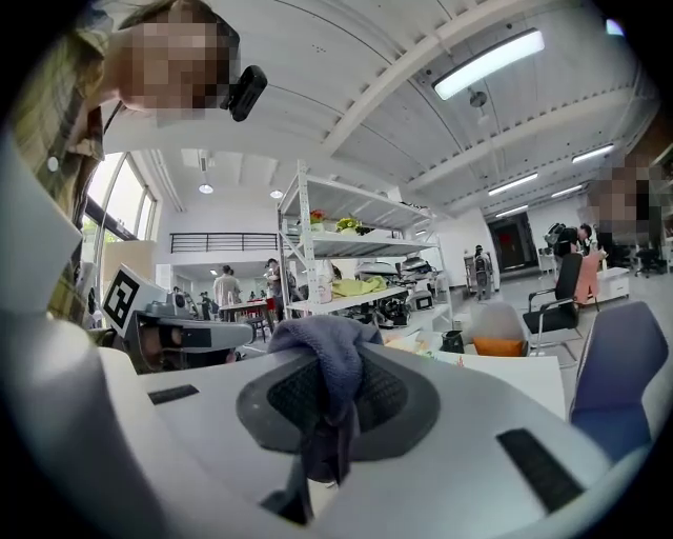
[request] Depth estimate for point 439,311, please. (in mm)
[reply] 1709 mm.
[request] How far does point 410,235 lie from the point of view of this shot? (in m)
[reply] 2.481 m.
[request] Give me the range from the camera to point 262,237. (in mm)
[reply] 6431 mm.
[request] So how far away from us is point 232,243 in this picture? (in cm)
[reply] 572.2 cm.
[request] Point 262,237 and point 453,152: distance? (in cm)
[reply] 698.2 cm.
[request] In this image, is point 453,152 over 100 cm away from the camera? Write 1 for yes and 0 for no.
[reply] 1
